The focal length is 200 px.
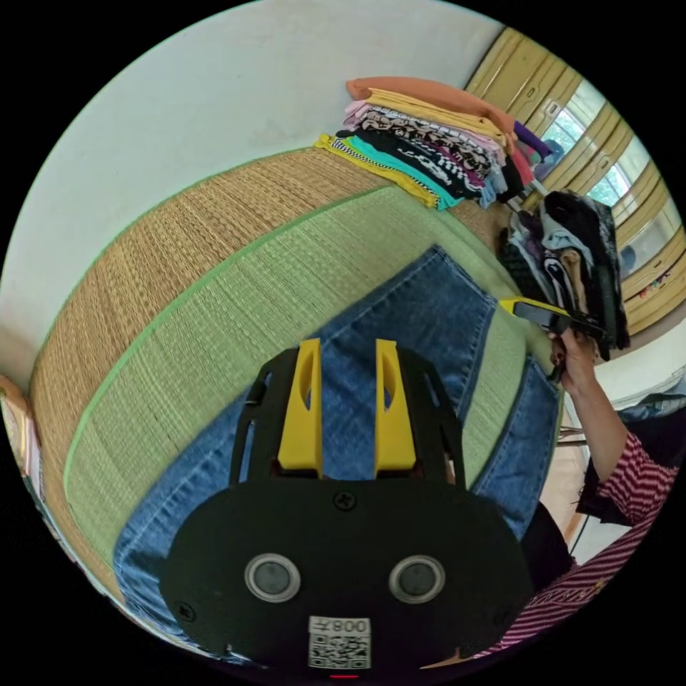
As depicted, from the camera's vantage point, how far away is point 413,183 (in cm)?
35.4

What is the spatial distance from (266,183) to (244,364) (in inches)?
14.04

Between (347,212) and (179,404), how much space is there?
38.9 cm

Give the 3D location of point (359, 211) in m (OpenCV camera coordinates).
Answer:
(0.020, -0.252, 0.318)

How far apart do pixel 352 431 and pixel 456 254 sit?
1.240 feet

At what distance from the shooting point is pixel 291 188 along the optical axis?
304mm

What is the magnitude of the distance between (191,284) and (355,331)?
236 millimetres

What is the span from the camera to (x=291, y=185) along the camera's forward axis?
1.005ft

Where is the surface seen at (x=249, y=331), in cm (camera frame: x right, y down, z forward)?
(-11.8, -2.1, 22.4)

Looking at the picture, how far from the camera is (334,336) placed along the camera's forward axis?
9.45 inches

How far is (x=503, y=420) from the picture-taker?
0.855 ft

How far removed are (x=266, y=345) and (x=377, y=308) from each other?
0.491 feet

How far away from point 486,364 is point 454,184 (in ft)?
1.283

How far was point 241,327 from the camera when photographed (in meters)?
0.222

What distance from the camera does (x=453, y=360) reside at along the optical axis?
0.270 metres

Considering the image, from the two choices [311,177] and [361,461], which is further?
[311,177]

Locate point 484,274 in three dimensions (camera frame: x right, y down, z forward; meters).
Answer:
(0.286, -0.157, 0.348)

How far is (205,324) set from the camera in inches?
8.35

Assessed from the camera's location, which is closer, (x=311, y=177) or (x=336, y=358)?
(x=336, y=358)

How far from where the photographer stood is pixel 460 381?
10.32 inches

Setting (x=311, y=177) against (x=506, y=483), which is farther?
(x=311, y=177)
